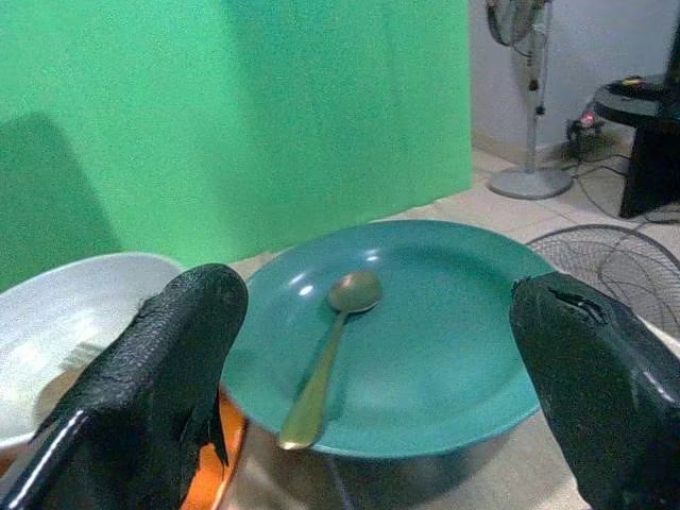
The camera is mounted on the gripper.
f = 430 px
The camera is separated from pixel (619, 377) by 6.6 cm.
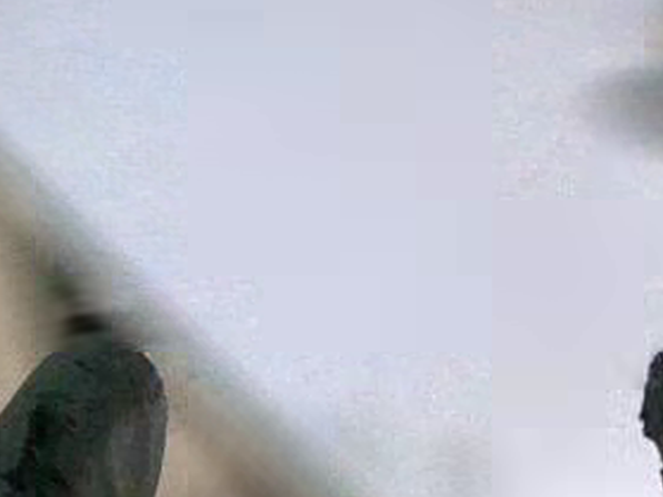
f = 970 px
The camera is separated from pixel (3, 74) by 42.5 cm.
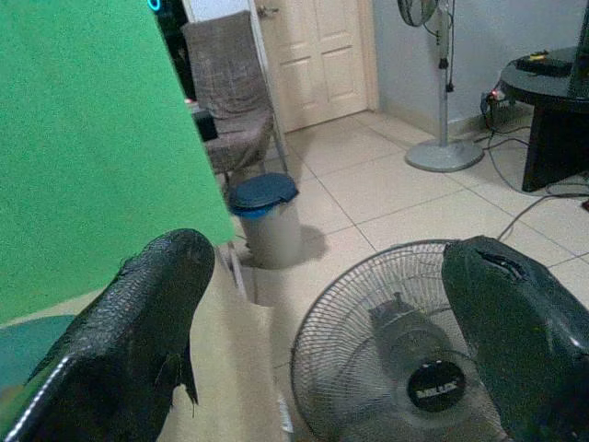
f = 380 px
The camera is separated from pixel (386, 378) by 60.0 cm.
